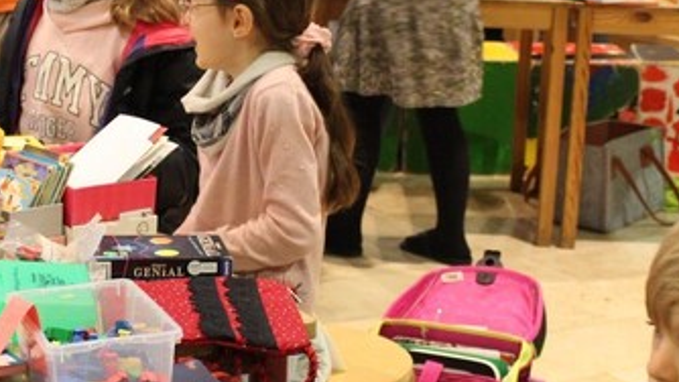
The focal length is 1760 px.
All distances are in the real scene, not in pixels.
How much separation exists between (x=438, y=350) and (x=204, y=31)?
860 mm

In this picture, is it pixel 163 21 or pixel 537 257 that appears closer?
pixel 163 21

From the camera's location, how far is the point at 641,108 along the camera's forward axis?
278 inches

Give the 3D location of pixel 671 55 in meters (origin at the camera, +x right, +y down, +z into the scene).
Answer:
(1.50, -0.61, 8.03)

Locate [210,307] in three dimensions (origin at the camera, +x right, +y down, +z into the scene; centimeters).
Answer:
(-19, 17, 259)

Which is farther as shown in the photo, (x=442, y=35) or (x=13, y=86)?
(x=442, y=35)

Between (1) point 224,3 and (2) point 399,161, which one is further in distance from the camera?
(2) point 399,161

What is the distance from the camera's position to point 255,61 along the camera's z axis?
330 cm

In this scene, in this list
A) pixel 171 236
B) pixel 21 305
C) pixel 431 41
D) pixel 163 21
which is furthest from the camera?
pixel 431 41

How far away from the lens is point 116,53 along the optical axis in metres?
3.72

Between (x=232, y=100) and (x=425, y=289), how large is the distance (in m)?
1.05

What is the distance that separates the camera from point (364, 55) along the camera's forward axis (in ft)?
19.4

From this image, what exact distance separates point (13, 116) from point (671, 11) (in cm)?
305

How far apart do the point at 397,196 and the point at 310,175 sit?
12.2ft

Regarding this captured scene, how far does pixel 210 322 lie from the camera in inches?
101

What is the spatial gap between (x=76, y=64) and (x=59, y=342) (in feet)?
5.09

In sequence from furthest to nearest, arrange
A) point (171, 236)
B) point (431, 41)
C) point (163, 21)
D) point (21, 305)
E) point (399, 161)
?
point (399, 161), point (431, 41), point (163, 21), point (171, 236), point (21, 305)

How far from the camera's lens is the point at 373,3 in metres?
5.88

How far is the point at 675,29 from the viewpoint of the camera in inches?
248

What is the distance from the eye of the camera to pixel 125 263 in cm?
262

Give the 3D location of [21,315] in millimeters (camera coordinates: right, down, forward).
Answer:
(-420, 165, 2305)

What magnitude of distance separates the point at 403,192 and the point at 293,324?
14.5 ft

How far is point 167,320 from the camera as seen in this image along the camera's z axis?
91.6 inches
